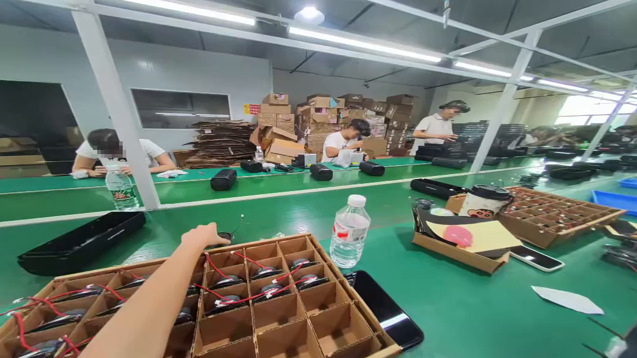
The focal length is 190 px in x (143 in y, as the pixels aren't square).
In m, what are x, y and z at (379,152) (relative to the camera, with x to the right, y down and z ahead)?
(1.626, -0.958, 5.335)

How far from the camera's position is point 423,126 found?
2394mm

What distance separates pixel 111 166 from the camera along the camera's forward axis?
604 mm

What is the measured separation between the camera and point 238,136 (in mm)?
3382

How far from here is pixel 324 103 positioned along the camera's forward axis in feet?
11.571

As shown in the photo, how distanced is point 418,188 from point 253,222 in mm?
867

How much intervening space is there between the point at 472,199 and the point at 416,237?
0.256m

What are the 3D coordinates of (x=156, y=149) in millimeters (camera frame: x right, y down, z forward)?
(-1268, -302, 1347)

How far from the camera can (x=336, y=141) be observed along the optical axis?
6.738 feet

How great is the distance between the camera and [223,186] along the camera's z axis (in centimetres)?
90.9

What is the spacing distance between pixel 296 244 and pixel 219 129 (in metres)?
3.658

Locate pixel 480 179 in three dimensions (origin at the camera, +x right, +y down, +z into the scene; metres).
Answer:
(1.342, 0.004, 1.742)

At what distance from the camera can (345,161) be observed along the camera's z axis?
5.127 feet

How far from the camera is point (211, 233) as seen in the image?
1.332 feet

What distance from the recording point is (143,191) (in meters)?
0.647

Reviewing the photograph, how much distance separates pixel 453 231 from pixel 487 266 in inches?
4.28

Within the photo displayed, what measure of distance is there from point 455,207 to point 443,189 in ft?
0.800
